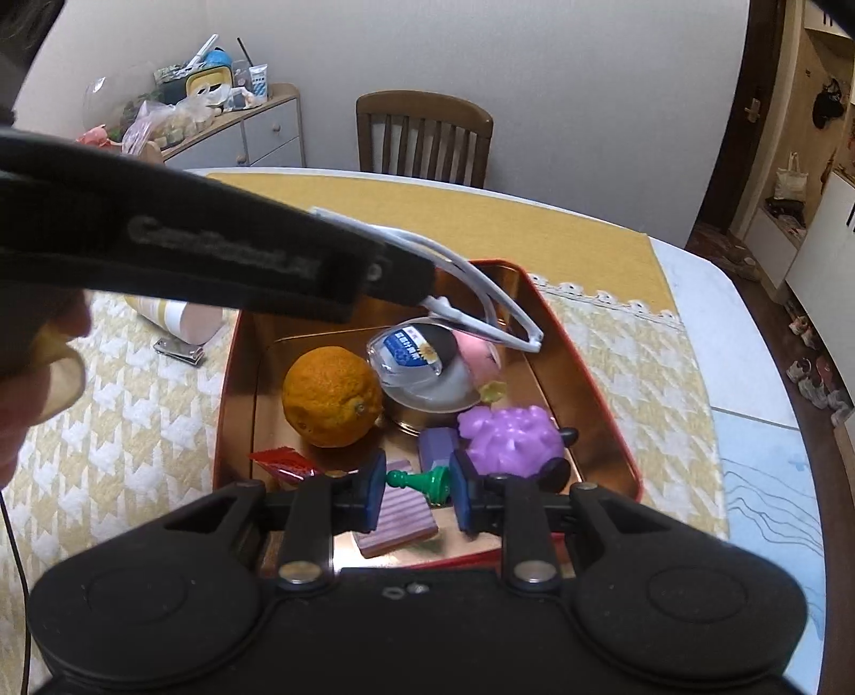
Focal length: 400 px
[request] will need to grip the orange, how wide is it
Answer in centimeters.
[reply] 5.1
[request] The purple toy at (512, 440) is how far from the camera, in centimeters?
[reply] 17.4
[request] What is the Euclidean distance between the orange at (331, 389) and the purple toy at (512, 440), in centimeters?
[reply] 8.7
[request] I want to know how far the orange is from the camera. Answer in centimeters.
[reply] 18.5
